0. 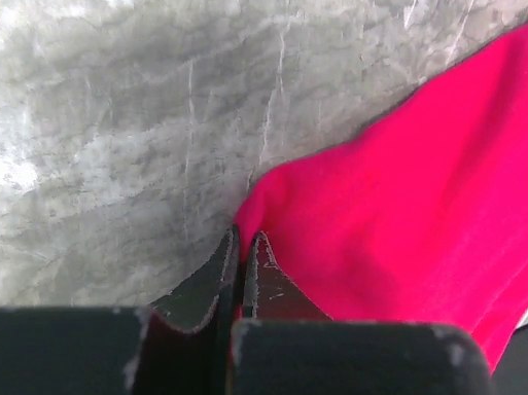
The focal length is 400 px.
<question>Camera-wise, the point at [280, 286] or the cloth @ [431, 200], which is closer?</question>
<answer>the point at [280, 286]</answer>
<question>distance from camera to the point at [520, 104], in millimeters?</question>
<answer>172 mm</answer>
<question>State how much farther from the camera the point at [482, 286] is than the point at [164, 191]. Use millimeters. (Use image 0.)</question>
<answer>56 mm</answer>
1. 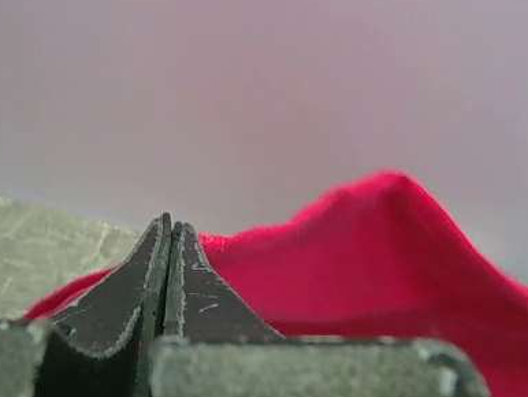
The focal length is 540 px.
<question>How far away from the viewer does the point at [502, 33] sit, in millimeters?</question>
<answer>613 mm</answer>
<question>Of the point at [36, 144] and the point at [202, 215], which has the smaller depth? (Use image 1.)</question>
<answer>the point at [36, 144]</answer>
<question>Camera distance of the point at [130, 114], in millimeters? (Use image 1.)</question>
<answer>651 mm</answer>
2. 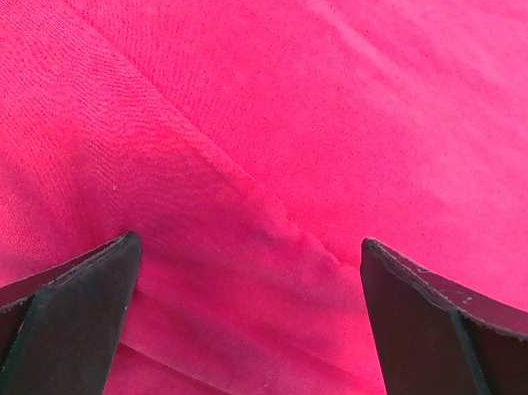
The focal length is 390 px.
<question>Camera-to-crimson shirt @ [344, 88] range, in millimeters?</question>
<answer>184 mm</answer>
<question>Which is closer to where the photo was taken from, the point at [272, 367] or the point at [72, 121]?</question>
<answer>the point at [72, 121]</answer>
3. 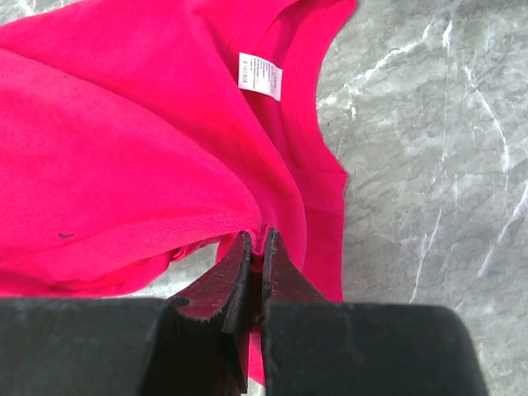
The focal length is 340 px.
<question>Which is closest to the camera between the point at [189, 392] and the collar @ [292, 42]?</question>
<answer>the point at [189, 392]</answer>
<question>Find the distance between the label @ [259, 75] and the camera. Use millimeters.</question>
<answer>254 mm</answer>
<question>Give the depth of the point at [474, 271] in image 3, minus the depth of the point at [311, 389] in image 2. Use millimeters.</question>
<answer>71 mm</answer>
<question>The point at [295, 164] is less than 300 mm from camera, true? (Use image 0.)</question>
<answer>yes</answer>
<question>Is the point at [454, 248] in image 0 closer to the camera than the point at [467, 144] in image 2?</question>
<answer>yes</answer>
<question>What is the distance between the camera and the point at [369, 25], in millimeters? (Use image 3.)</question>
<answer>262 mm</answer>
